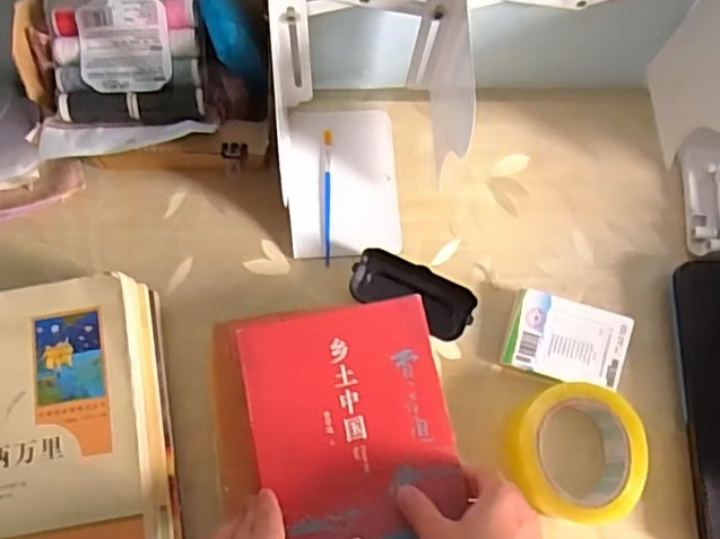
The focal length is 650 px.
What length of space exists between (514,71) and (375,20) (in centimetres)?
15.6

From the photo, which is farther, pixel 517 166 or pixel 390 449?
pixel 517 166

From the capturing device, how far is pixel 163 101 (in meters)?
0.50

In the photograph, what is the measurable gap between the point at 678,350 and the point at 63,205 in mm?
570

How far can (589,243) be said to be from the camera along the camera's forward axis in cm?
62.9

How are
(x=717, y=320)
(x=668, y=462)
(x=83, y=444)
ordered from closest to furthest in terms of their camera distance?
(x=83, y=444) → (x=668, y=462) → (x=717, y=320)

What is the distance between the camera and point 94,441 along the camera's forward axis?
0.47m

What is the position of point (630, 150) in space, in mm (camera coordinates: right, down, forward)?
(264, -115, 656)

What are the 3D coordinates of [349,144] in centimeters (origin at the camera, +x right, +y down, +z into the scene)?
(-1.0, -12.2, 64.4)

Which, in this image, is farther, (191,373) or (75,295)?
(191,373)

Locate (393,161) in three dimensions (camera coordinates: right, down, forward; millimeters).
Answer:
(33, -105, 643)

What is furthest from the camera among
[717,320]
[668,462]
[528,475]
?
[717,320]

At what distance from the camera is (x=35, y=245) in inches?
23.27

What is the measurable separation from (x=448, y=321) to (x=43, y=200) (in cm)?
38.8

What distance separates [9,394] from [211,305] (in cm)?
18.6

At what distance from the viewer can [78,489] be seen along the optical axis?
45.6cm

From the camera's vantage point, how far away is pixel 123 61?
48.9 centimetres

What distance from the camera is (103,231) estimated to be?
1.981 feet

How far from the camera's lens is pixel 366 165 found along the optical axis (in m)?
0.64

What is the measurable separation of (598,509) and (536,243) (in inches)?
9.49

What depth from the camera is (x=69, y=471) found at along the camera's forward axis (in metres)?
0.46

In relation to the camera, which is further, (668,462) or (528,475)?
(668,462)

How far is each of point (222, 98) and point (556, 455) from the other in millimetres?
420
